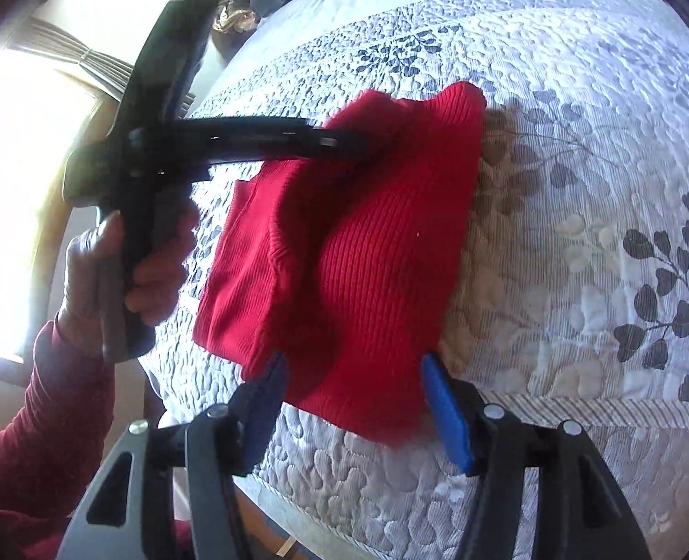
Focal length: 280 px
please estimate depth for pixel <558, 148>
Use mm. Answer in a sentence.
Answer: Pixel <558, 148> is at a depth of 161 millimeters.
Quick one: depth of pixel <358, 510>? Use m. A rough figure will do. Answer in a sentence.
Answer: From the viewpoint of this photo, pixel <358, 510> is 0.18 meters away.
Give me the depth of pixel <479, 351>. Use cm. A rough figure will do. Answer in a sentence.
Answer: Seen from the camera, pixel <479, 351> lies at a depth of 17 centimeters.
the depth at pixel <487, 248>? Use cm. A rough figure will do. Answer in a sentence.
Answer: Measured from the camera, pixel <487, 248> is 18 centimeters away.
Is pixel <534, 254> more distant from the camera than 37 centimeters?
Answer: no
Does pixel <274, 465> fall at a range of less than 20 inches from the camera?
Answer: yes
